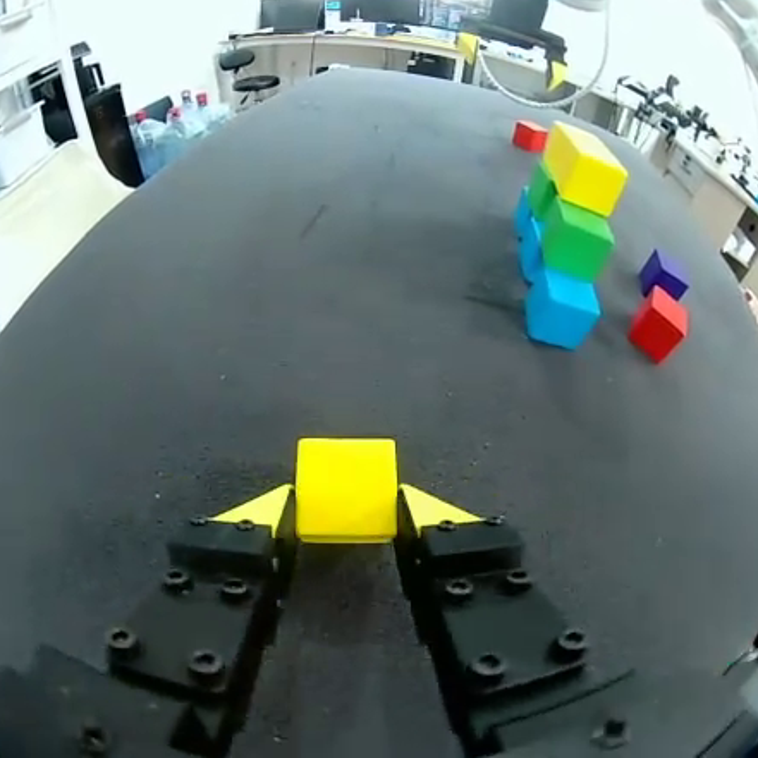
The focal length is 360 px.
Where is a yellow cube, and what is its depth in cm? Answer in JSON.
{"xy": [346, 482], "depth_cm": 10.2}
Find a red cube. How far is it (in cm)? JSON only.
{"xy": [655, 311], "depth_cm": 15.2}
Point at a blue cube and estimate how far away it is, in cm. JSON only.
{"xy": [562, 306], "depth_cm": 15.1}
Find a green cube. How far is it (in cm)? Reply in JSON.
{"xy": [578, 241], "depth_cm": 14.3}
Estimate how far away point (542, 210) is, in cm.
18.0
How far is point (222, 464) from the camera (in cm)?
13.1
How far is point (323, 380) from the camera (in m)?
0.15
